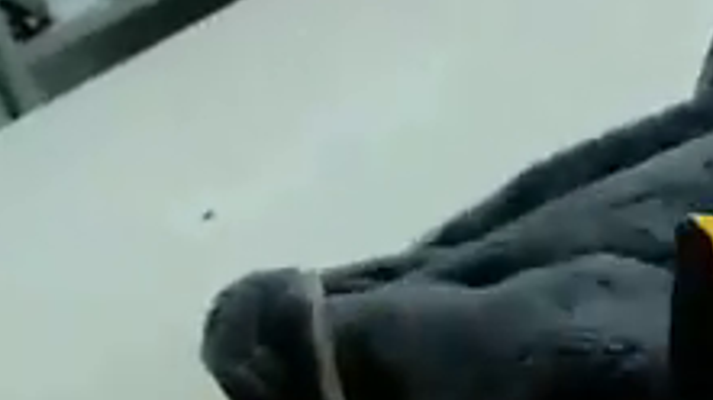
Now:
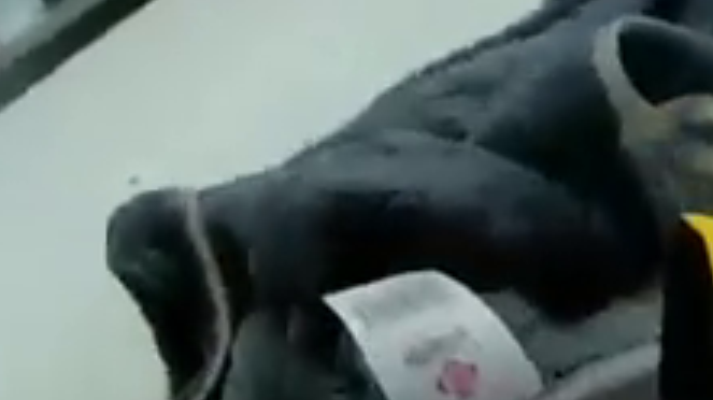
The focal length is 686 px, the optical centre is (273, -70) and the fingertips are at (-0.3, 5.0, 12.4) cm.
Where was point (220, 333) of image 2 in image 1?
out of view
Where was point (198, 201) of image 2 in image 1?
[325, 297]
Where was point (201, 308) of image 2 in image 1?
out of view
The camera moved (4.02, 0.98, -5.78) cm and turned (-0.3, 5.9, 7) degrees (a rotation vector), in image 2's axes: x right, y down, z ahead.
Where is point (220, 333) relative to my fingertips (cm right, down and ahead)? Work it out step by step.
In image 1: out of view, so can't triangulate
Estimated depth ~ 22.6 cm
Right of the camera ~ -2.0 cm
Down from the camera ~ 15.2 cm
Offset = (right, down, depth) - fingertips = (-2.0, 15.2, 22.6) - (-0.3, 5.0, 12.4) = (-1.7, 10.2, 10.2) cm
Is that point where the fingertips would close? no
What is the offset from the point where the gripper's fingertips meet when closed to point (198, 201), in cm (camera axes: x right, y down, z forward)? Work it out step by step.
In image 1: (325, 297)
Lens distortion: too large to triangulate
Estimated depth ~ 26.6 cm
Right of the camera ~ -3.1 cm
Down from the camera ~ 11.2 cm
Offset = (right, down, depth) - fingertips = (-3.1, 11.2, 26.6) - (-0.3, 5.0, 12.4) = (-2.8, 6.2, 14.2) cm
Is that point where the fingertips would close? no
